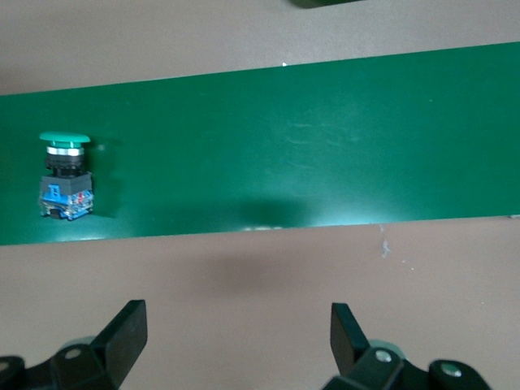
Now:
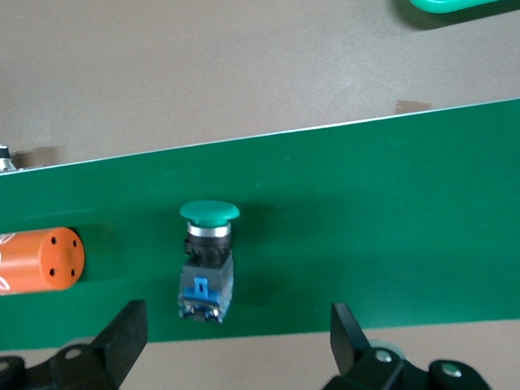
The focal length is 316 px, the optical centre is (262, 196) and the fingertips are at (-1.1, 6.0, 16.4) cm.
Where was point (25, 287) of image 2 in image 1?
out of view
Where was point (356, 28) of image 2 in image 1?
[253, 3]
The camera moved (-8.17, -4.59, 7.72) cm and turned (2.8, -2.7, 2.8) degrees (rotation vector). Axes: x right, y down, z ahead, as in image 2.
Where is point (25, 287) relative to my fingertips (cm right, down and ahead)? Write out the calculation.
Same point in image 1: out of view, so can't triangulate
Estimated depth ≈ 21.4 cm
Right of the camera ≈ -16.3 cm
Down from the camera ≈ 6.3 cm
From the fingertips = (right, down, depth) - fingertips = (-16.3, 6.3, 21.4) - (-1.1, 6.0, 16.4) = (-15.2, 0.3, 5.0) cm
Would closing now pinch that exact spot? no
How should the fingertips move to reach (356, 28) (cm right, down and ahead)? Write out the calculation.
Same point in image 1: (253, 3)
Lens distortion: small
Without the rotation = (253, 3) rotated by (-2.8, 2.7, -2.8) degrees = (259, 24)
Disparity in x = 259 - 356 = -97 px
Pixels from centre = 259 - 262 = -3 px
Depth = (focal length * move right - pixels from centre * move ahead) / disparity = (316 * (-8.17) - (-3) * 7.72) / (-97) = (-2581.72 - (-23.16)) / (-97) = -2558.56 / (-97) = 26.4 cm
Right of the camera ≈ 8.0 cm
Down from the camera ≈ -14.2 cm
From the fingertips = (right, down, depth) - fingertips = (8.0, -14.2, 26.4) - (-1.1, 6.0, 16.4) = (9.1, -20.2, 10.0) cm
Would closing now pinch that exact spot? no
